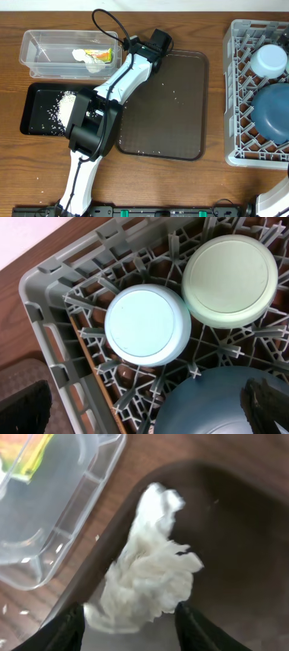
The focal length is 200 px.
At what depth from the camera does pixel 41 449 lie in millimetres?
121

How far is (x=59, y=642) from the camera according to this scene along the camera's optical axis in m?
0.063

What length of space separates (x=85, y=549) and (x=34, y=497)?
2.03 inches

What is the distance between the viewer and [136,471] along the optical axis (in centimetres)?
14.6

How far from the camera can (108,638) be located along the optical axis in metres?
0.132

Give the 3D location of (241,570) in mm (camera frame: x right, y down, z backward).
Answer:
(66, 19, -139)

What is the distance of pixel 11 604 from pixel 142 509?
116 millimetres

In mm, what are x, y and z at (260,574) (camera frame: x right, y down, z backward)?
(79, 22, -140)

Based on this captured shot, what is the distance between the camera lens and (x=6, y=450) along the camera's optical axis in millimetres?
121

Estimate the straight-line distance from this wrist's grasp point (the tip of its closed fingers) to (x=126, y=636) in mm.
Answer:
49

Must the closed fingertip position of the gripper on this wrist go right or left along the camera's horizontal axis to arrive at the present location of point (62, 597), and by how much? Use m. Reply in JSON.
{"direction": "left", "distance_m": 0.049}

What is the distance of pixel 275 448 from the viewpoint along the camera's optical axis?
152 mm

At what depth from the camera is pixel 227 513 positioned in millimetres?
143

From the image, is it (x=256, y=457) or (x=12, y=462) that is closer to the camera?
(x=12, y=462)

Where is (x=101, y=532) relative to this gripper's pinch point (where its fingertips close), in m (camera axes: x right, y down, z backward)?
(-0.022, -0.041, -0.045)

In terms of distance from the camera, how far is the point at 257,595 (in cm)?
13.8

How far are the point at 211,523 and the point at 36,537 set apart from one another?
0.411 ft

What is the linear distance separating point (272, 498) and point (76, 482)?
0.143m

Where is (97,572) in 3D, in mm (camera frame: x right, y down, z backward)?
(-34, 21, -136)

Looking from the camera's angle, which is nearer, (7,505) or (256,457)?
(7,505)

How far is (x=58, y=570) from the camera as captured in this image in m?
0.135

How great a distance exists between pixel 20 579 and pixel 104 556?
0.208ft

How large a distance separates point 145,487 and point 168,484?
0.056 feet

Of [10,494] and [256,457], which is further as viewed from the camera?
[256,457]

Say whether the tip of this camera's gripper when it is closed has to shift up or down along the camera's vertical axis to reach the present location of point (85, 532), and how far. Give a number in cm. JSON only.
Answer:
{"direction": "up", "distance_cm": 4.1}
